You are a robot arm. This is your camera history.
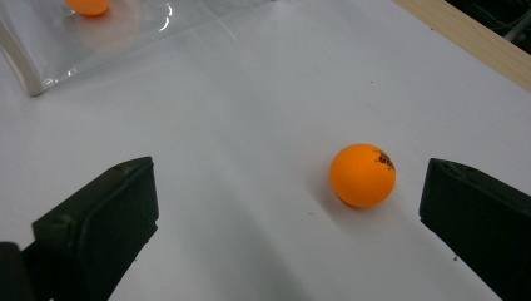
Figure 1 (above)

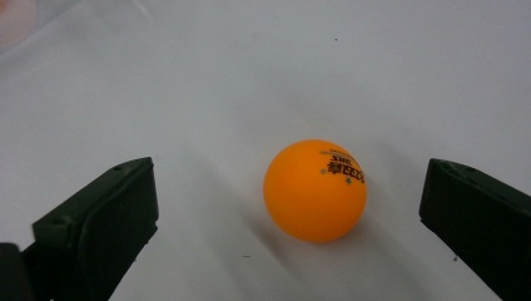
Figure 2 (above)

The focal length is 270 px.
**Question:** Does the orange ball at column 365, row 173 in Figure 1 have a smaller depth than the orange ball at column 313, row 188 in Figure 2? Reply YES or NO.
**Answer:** NO

